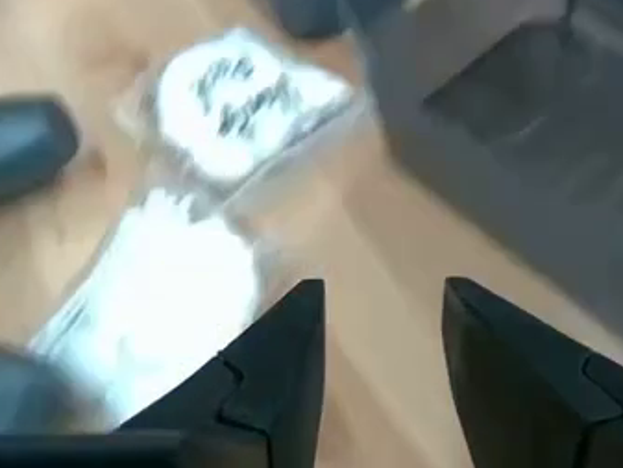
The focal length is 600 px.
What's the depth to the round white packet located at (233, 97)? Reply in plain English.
The round white packet located at (233, 97) appears at a camera distance of 27.5 cm.
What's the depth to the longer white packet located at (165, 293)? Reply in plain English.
The longer white packet located at (165, 293) appears at a camera distance of 22.9 cm.
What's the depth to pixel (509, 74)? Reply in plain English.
Pixel (509, 74) appears at a camera distance of 28.5 cm.
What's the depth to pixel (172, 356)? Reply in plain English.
Pixel (172, 356) appears at a camera distance of 21.8 cm.
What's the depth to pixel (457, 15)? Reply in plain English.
Pixel (457, 15) appears at a camera distance of 30.7 cm.
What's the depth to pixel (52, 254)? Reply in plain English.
Pixel (52, 254) appears at a camera distance of 28.2 cm.
